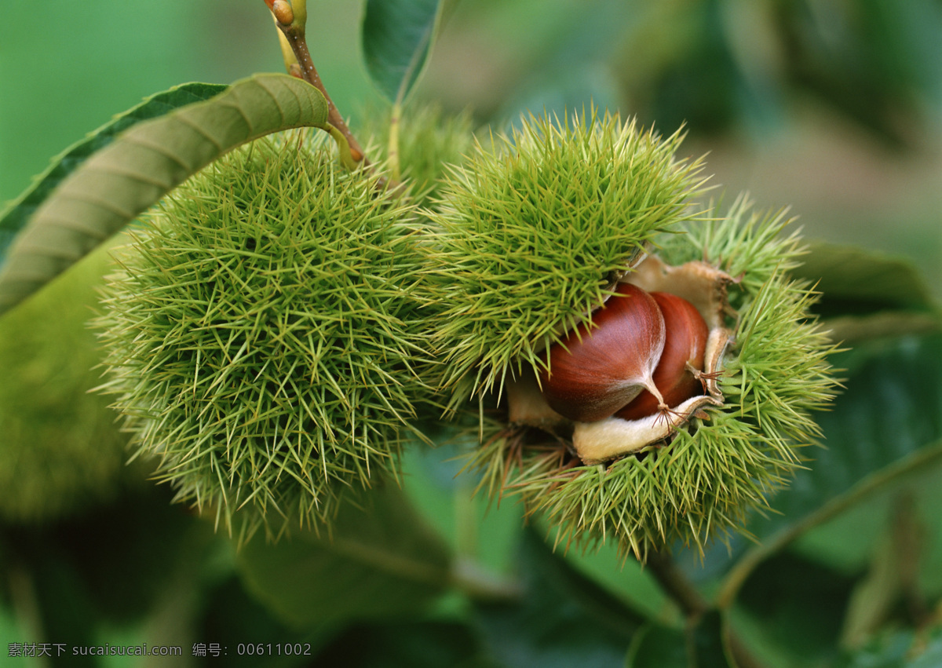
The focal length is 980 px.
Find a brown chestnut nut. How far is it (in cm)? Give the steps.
Location: (606, 358)
Opposite edges: (559, 413), (655, 301)
Apparent span = √((655 - 559)² + (413 - 301)²) = 148 px
Real span ≈ 2.5 cm
Depth = focal length · real span / apparent span = 980 · 2.5 / 148 = 16.6 cm
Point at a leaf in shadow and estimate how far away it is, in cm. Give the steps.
Location: (352, 564)
Opposite edges: (246, 585), (446, 547)
Apparent span = √((446 - 246)² + (585 - 547)²) = 204 px
Real span ≈ 4.9 cm
Depth = focal length · real span / apparent span = 980 · 4.9 / 204 = 23.5 cm
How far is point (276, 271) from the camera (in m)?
0.16
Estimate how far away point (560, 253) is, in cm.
16.0
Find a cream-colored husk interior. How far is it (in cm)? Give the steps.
Location: (659, 423)
Opposite edges: (571, 438), (734, 280)
Apparent span = √((734 - 571)² + (438 - 280)²) = 227 px
Real span ≈ 4.1 cm
Depth = focal length · real span / apparent span = 980 · 4.1 / 227 = 17.7 cm
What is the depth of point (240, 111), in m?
0.15
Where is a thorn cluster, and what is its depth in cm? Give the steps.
Location: (270, 335)
Opposite edges: (245, 533), (293, 135)
Apparent span = √((293 - 245)² + (533 - 135)²) = 401 px
Real span ≈ 6.7 cm
Depth = focal length · real span / apparent span = 980 · 6.7 / 401 = 16.4 cm
